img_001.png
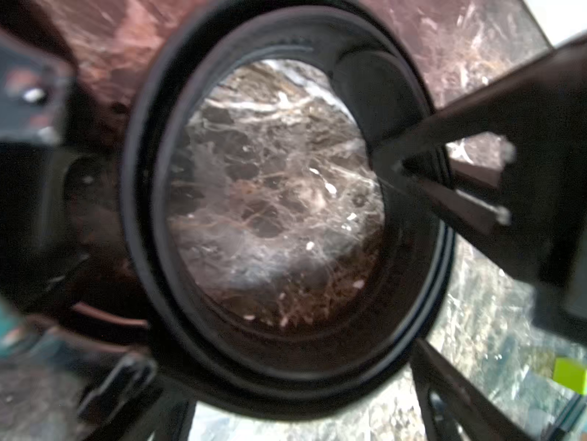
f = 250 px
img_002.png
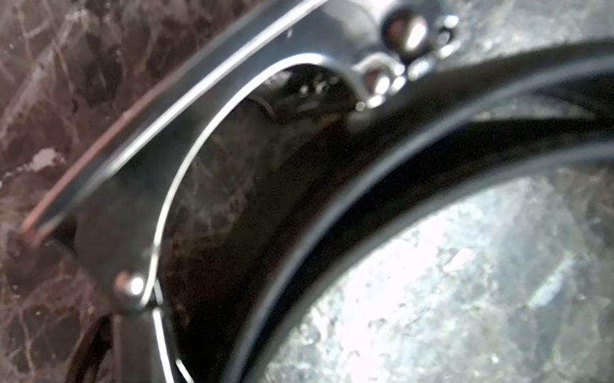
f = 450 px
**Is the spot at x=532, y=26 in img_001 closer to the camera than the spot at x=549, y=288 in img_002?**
No.

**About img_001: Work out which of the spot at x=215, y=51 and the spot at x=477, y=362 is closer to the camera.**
The spot at x=215, y=51.

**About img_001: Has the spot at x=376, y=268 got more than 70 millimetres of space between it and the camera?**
Yes.

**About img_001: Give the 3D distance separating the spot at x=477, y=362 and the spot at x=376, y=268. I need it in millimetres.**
Around 162 millimetres.

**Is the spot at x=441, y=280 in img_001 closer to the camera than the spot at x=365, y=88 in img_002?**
No.

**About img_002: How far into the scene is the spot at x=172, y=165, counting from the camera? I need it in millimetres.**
Around 65 millimetres.

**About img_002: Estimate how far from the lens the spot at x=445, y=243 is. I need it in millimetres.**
Around 108 millimetres.

